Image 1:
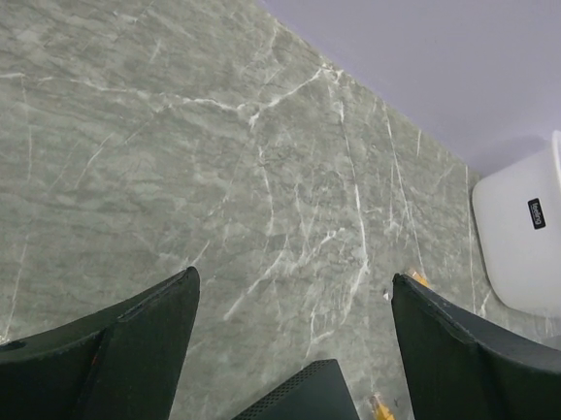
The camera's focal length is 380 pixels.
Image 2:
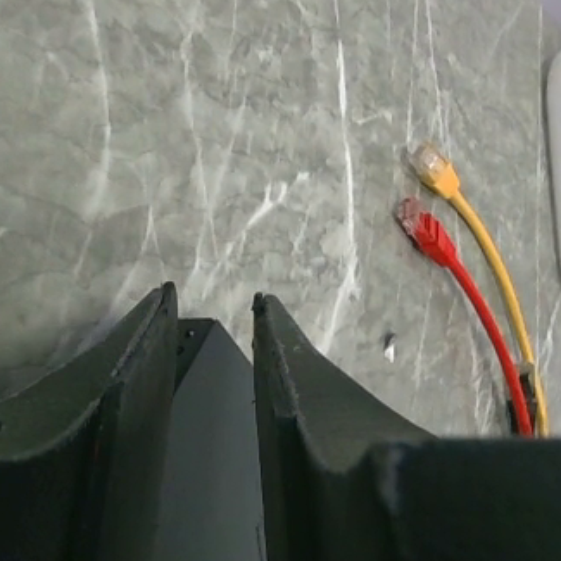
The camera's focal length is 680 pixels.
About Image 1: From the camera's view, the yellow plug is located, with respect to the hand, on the right.
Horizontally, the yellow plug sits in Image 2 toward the right.
